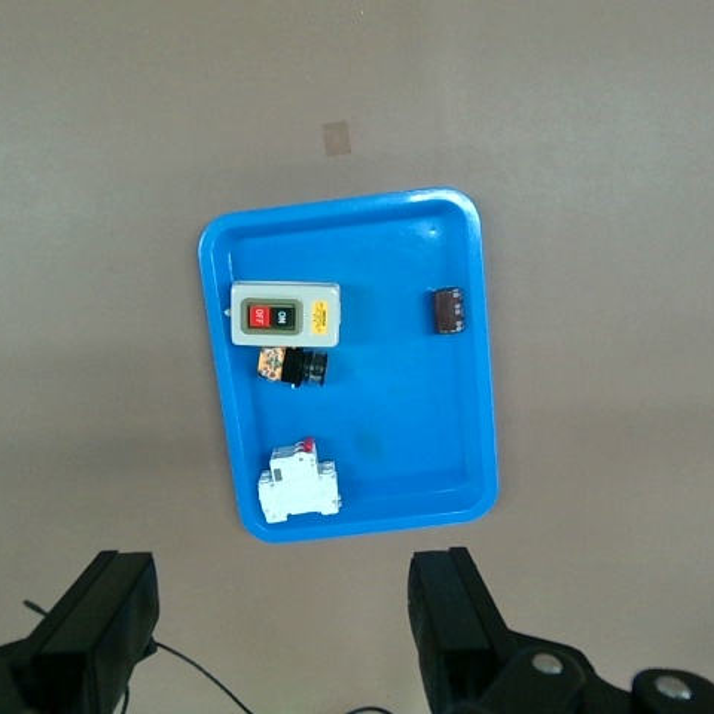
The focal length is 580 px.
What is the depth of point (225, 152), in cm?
54.9
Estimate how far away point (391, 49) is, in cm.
53.0
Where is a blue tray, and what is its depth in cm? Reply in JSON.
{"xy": [399, 415], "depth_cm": 59.8}
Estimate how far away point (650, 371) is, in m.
0.587
